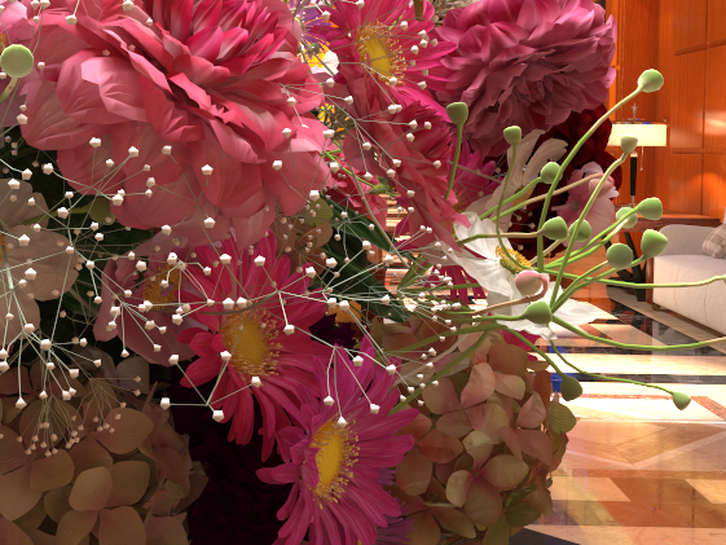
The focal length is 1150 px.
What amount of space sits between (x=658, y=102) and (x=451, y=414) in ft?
36.6

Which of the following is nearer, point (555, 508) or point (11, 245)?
point (11, 245)

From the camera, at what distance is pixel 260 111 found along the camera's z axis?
1.15 ft

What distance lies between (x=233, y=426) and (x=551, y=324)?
6.83 metres

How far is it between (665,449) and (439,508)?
32.6 inches

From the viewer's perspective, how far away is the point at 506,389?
1.69ft

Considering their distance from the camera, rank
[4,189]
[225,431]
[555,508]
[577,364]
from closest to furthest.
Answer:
[4,189]
[225,431]
[555,508]
[577,364]

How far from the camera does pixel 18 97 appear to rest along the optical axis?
360 millimetres

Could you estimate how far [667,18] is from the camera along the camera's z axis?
10897 millimetres

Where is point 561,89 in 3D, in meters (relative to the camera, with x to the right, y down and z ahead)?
(0.09, -0.09, 0.55)

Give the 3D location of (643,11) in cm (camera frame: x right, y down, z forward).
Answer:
(270, -252, 1114)

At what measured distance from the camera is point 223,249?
0.43 meters

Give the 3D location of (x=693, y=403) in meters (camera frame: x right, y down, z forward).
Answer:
(1.39, 0.54, 5.04)

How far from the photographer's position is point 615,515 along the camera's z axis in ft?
3.44

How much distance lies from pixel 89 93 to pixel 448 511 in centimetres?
27

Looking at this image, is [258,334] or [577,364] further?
[577,364]

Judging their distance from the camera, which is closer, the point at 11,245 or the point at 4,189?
the point at 11,245

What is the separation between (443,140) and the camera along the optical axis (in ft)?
1.50

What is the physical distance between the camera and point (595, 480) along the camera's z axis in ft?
3.79

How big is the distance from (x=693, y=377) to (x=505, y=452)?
531cm

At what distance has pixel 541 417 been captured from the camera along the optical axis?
53cm

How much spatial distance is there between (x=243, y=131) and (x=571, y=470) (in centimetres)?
91

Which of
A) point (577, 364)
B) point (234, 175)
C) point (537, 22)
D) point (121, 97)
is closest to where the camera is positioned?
point (121, 97)
